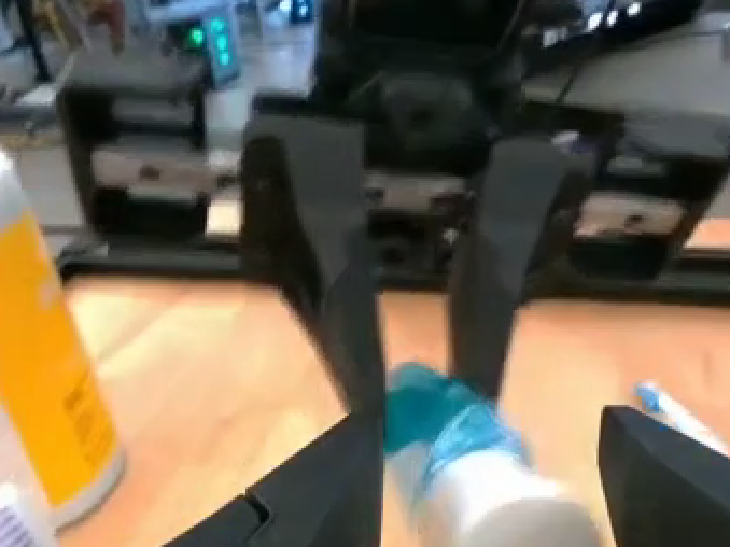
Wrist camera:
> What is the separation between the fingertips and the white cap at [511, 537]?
Around 0.9 in, I'd say.
